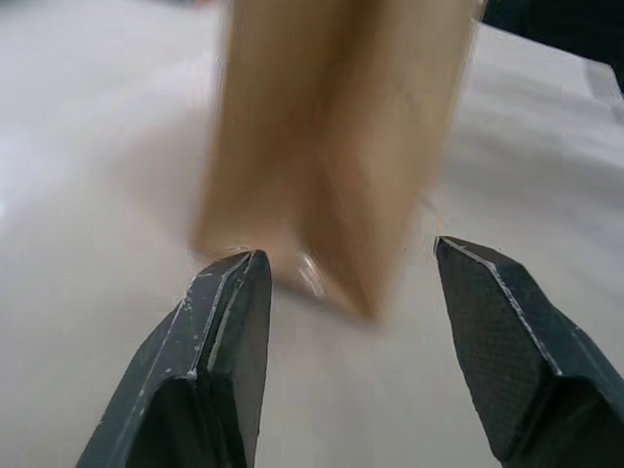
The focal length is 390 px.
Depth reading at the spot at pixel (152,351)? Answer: 61mm
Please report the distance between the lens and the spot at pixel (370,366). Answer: 142mm
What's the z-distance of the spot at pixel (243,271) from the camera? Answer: 78mm
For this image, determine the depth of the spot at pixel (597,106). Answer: 453mm
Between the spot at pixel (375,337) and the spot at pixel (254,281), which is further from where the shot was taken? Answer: the spot at pixel (375,337)
